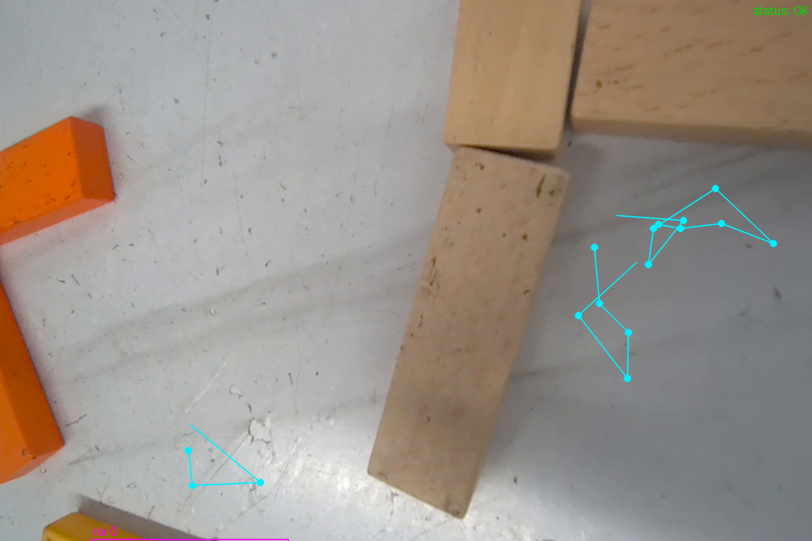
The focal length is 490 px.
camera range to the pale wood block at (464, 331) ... 12.7 centimetres
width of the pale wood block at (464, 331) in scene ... 3.0 centimetres
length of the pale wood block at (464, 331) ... 8.9 centimetres
